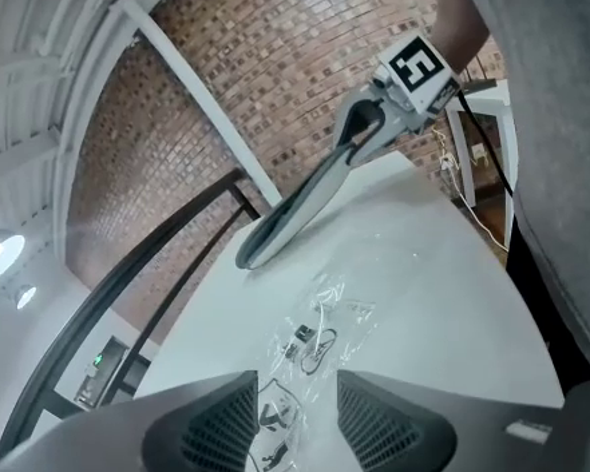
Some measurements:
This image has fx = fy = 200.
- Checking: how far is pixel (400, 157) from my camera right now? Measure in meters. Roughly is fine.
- About 0.45 m.
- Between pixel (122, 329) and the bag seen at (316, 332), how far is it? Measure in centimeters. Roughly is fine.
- It's about 634 cm.
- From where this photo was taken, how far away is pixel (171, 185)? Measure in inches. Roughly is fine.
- Around 65 in.
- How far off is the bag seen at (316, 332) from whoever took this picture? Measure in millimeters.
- I'd estimate 194 mm.
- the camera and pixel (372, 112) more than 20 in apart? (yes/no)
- no
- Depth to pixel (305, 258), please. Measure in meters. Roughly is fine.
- Around 0.33 m.
